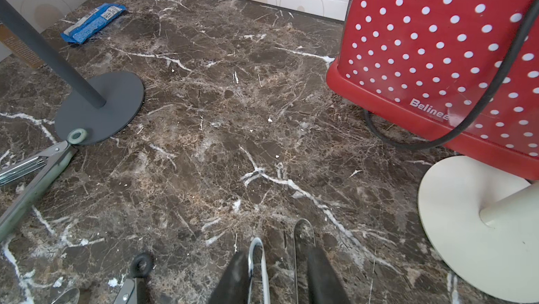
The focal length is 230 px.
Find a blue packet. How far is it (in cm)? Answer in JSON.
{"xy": [84, 28], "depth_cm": 47.7}
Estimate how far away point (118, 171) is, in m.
0.32
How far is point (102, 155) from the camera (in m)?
0.33
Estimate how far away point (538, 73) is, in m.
0.19
